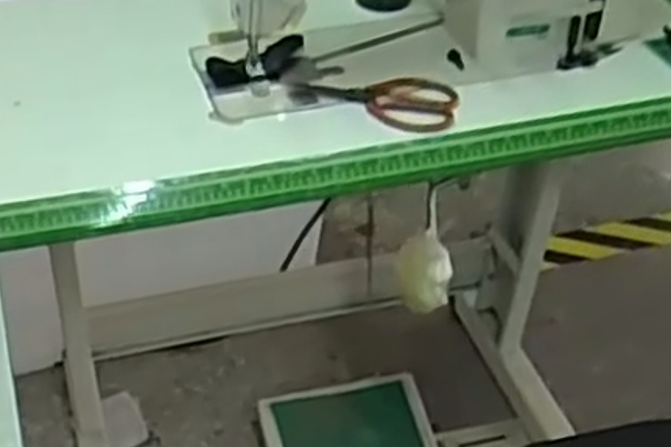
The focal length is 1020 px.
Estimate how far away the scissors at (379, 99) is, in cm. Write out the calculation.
Opposite edges: (291, 87), (456, 111)
True size parallel to the image plane ~ 19.3 cm
Apparent size = sqrt((456 - 291)**2 + (111 - 87)**2) = 167 px
Depth = focal length * true size / apparent size = 1020 * 19.3 / 167 = 117.9 cm
